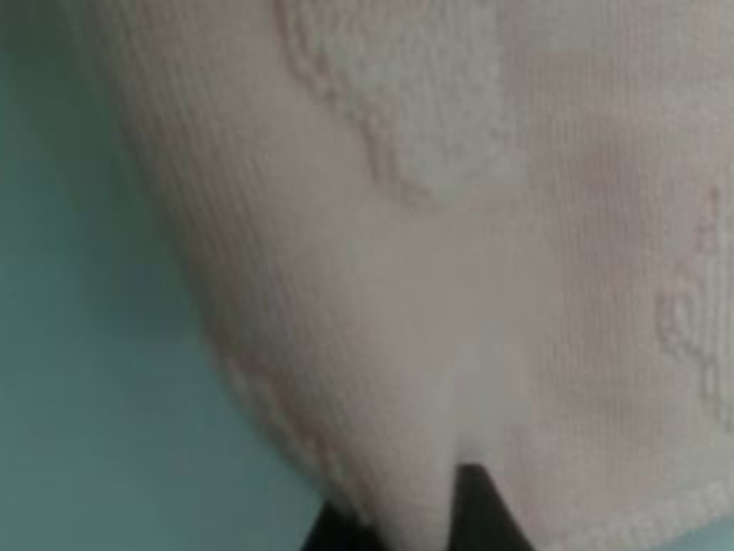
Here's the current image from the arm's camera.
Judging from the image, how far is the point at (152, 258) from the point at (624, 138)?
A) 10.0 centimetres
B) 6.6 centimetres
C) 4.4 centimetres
B) 6.6 centimetres
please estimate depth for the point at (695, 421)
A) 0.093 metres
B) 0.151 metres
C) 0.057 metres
B) 0.151 metres
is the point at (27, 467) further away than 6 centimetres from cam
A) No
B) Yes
B) Yes
